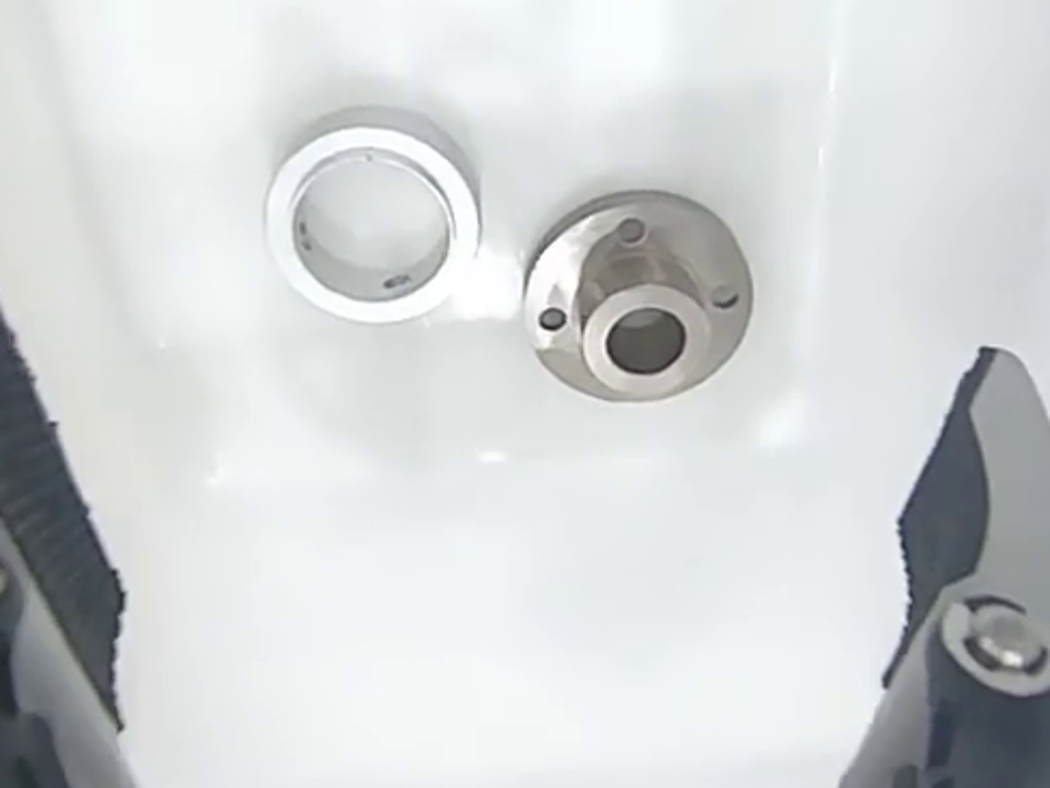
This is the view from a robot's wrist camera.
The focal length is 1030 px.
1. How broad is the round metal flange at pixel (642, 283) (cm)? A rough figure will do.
5
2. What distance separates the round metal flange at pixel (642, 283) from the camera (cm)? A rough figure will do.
23
